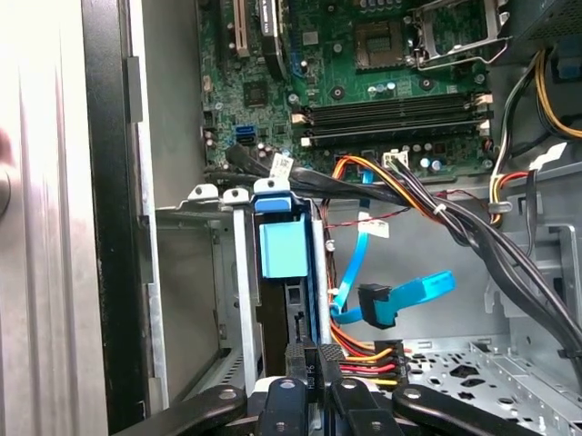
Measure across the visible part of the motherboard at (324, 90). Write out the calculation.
Actual size ≈ 24.4 cm
Endpoints: (203, 90), (488, 90)
Size in the image = 488 - 203 = 285 px
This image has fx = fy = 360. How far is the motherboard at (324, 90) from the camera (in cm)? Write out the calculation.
Distance = focal length · actual size / size in the image = 360 · 24.4 / 285 = 30.8 cm
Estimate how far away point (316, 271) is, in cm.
18.4
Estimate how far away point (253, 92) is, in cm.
32.3
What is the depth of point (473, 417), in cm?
9.7
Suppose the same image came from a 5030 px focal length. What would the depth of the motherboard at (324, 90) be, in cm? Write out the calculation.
Distance = focal length · actual size / size in the image = 5030 · 24.4 / 285 = 430.6 cm
